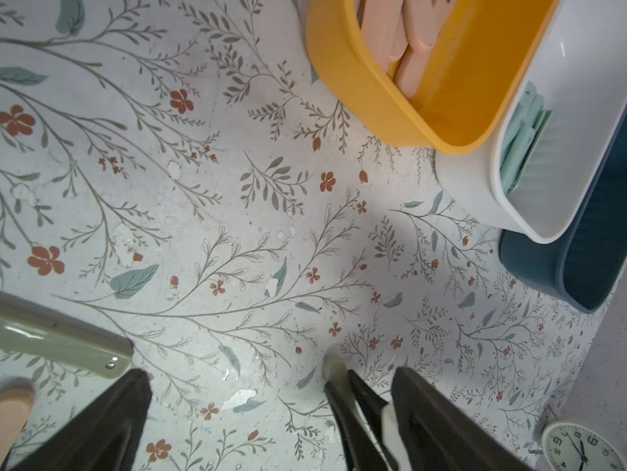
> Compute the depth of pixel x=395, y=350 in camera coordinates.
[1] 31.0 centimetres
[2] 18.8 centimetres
1
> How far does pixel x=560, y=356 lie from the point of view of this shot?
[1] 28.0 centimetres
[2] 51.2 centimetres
2
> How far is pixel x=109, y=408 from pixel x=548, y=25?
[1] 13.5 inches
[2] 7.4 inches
1
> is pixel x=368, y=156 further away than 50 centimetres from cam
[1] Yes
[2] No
2
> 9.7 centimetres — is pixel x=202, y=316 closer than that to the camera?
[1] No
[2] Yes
1
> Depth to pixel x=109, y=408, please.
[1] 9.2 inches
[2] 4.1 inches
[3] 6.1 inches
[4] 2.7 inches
4
